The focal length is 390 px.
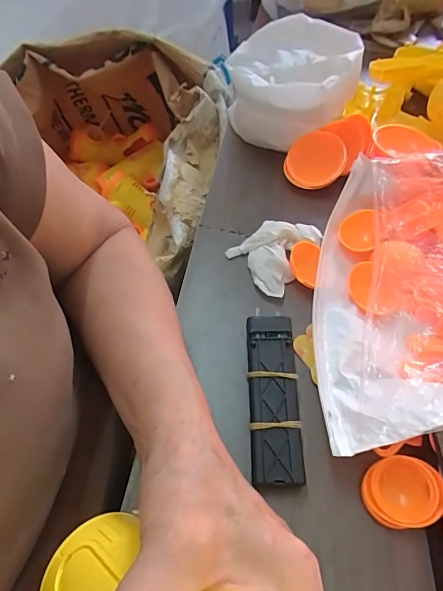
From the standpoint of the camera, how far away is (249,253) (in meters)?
0.336

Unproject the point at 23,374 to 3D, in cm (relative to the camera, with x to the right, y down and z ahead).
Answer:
(-9.0, 3.6, 17.9)

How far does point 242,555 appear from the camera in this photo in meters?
0.142

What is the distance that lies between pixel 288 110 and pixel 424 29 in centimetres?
37.4

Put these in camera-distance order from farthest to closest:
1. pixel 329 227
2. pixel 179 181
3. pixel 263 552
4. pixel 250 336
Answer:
1. pixel 179 181
2. pixel 329 227
3. pixel 250 336
4. pixel 263 552

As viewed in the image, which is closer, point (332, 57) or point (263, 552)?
point (263, 552)

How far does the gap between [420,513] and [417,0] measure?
652mm

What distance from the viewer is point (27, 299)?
191 millimetres

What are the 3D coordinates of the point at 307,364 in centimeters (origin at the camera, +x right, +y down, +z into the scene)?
(6.3, 5.1, 28.7)

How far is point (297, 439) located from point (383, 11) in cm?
55.8

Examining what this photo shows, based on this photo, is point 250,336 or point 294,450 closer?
point 294,450

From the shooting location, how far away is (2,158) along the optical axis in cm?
19.8

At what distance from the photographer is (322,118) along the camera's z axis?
0.358 meters

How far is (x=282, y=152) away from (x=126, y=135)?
0.388 metres

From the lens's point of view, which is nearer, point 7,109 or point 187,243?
point 7,109

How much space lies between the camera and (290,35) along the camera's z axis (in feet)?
1.296

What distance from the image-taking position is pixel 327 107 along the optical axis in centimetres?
34.2

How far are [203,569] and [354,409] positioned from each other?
5.53 inches

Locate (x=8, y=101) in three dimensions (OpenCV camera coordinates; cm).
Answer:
(-11.5, -10.4, 21.0)

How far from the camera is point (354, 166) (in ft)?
1.146

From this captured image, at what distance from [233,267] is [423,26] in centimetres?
51.1

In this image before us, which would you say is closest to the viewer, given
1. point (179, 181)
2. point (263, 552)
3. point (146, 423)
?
point (263, 552)

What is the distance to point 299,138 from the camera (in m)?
0.382
